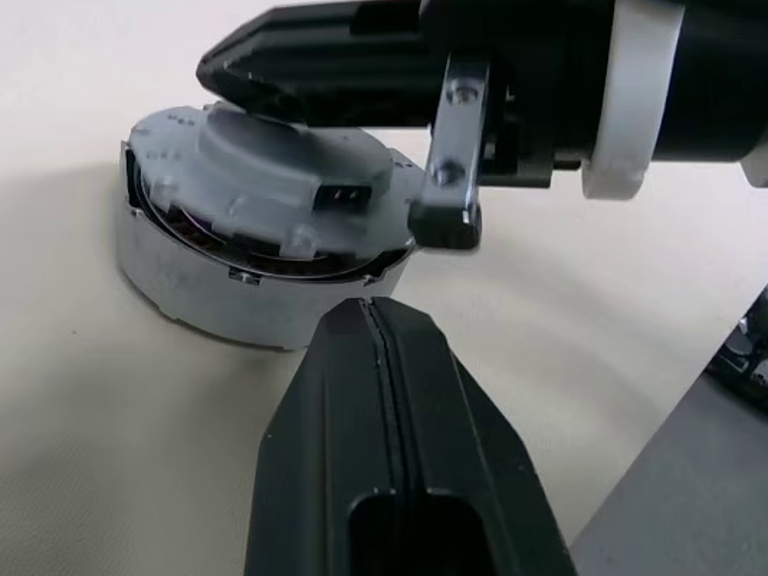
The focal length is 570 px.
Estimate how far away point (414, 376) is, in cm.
6.8
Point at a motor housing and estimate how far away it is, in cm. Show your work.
Pixel: (184, 275)
Opposite edges: (124, 201), (408, 258)
Apparent size = √((408 − 124)² + (258 − 201)²) = 290 px
True size ≈ 7.7 cm
Depth = focal length × true size / apparent size = 570 × 7.7 / 290 = 15.1 cm
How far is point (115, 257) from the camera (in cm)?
17.5
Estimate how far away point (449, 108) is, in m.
0.106
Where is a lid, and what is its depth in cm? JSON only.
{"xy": [271, 174], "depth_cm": 14.7}
